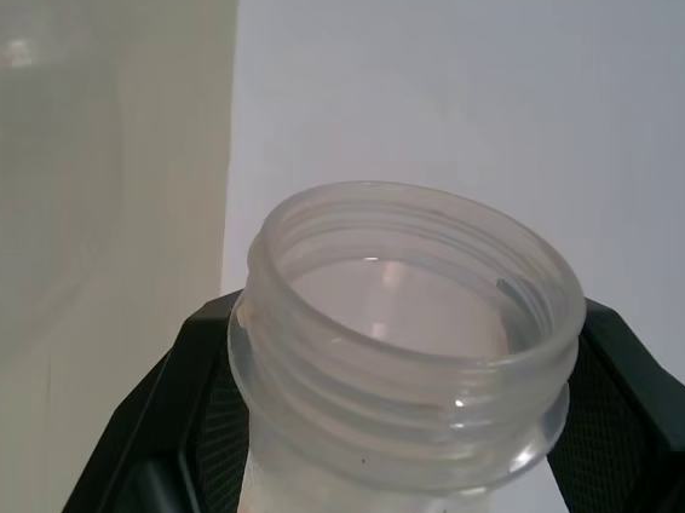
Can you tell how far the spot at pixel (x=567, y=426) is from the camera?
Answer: ~7.4 centimetres.
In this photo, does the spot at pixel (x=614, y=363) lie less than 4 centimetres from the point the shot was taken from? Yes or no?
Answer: No.
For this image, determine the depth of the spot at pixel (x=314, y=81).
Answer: ~53.9 centimetres.
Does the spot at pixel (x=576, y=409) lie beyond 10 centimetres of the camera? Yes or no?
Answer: No.
